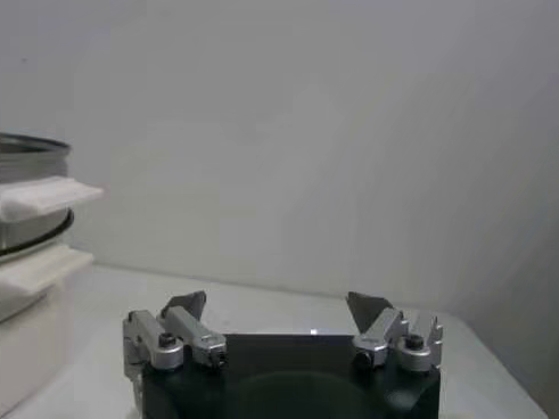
The actual distance between the surface at (368, 100) and the surface at (323, 212) is close to 17.5 centimetres.
Of the surface at (52, 173) and the surface at (273, 296), the more remote from the camera is the surface at (273, 296).
The camera is separated from the surface at (368, 100) by 54.0 centimetres.
The Euclidean distance from the surface at (273, 296) to the surface at (52, 173) measures 38.6 centimetres.
The z-distance from the camera to the surface at (116, 207) is 60.4 centimetres.
The estimated depth of the surface at (55, 196) from the camera is 26.8 centimetres.
